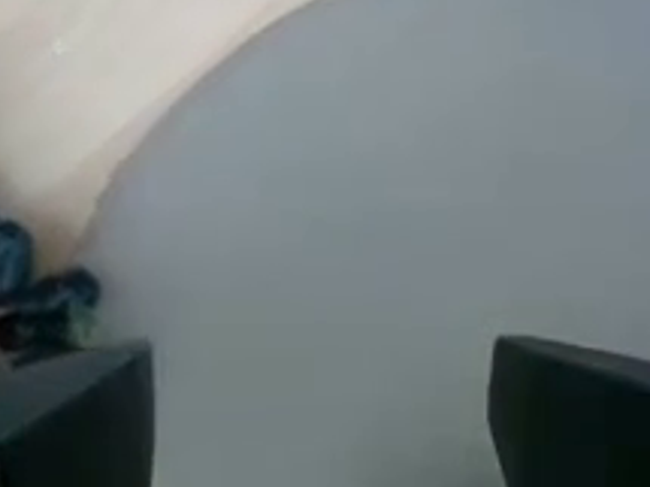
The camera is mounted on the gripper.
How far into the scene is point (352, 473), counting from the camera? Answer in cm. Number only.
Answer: 32.7
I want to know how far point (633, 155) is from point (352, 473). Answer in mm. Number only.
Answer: 138
